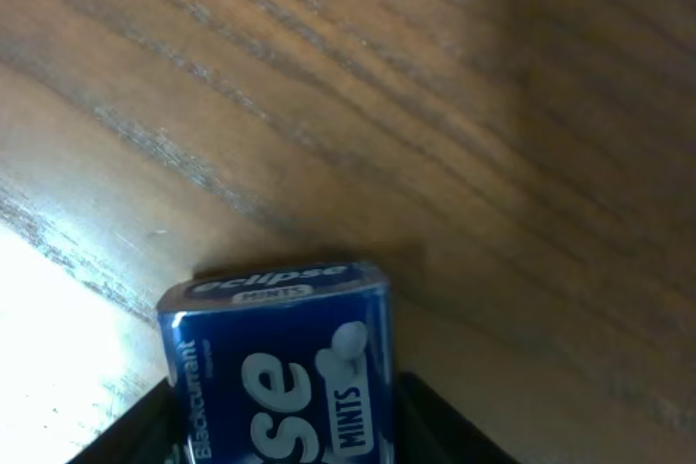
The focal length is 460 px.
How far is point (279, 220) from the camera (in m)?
0.10
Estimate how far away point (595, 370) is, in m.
0.10
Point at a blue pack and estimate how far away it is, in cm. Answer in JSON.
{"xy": [279, 334], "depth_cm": 7.6}
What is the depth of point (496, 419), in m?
0.10
